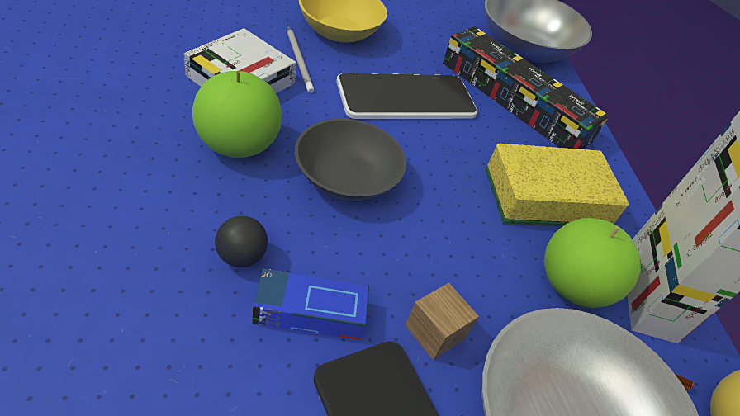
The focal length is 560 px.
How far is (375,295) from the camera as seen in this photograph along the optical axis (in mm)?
443

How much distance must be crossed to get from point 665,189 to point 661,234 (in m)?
1.712

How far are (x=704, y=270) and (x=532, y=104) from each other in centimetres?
27.6

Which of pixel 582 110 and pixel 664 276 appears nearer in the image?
pixel 664 276

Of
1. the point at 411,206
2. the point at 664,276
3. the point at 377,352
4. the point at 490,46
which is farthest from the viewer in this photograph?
the point at 490,46

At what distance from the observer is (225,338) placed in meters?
0.396

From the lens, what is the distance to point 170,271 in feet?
1.393

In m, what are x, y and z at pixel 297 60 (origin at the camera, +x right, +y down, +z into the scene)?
(-0.081, -0.166, 0.629)

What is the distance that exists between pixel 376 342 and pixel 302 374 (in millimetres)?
60

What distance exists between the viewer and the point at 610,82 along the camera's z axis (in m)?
2.400

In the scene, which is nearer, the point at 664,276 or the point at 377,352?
the point at 377,352

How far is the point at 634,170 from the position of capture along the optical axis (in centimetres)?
201.3

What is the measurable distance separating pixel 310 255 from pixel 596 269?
223 millimetres

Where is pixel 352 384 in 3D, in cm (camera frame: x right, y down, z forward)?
(-1.2, 12.0, 38.1)

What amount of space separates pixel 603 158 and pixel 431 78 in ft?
0.692

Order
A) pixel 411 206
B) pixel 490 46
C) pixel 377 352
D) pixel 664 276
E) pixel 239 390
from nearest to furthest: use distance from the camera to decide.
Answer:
pixel 239 390
pixel 377 352
pixel 664 276
pixel 411 206
pixel 490 46

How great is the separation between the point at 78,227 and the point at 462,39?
0.453 metres

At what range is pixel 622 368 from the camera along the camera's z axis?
41.5cm

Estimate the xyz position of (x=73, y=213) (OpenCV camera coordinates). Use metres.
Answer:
(-0.236, 0.004, 0.444)

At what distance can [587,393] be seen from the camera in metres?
0.413

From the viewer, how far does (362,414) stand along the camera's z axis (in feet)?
1.209

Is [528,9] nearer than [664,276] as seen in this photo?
No

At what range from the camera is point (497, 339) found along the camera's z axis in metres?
0.387
